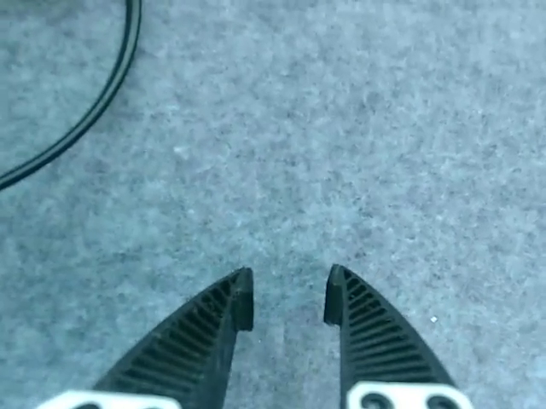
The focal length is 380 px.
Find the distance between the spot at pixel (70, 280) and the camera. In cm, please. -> approximately 11.8 cm
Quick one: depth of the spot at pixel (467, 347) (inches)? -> approximately 5.1 in
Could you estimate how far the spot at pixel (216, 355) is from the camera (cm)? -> approximately 8.9 cm
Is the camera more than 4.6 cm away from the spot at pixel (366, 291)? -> yes
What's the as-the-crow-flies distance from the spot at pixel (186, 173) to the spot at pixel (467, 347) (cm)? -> approximately 11.0 cm
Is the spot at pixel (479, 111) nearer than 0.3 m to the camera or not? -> yes
